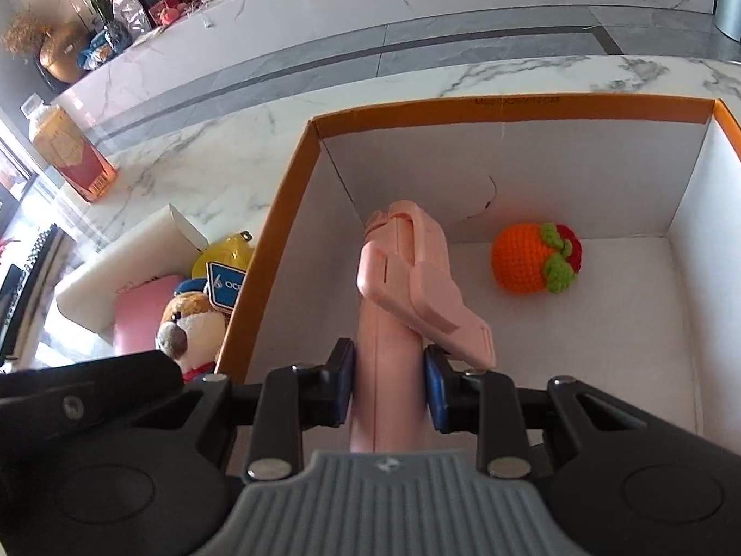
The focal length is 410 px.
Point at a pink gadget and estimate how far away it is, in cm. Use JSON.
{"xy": [411, 296], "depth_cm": 12.0}
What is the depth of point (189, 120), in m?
1.431
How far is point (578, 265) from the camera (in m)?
0.223
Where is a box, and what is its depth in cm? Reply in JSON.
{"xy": [692, 314], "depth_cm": 19.1}
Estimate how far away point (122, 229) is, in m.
0.407
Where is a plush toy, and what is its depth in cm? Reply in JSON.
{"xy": [190, 335], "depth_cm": 21.6}
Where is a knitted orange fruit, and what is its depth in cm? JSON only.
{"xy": [532, 257], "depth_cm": 21.5}
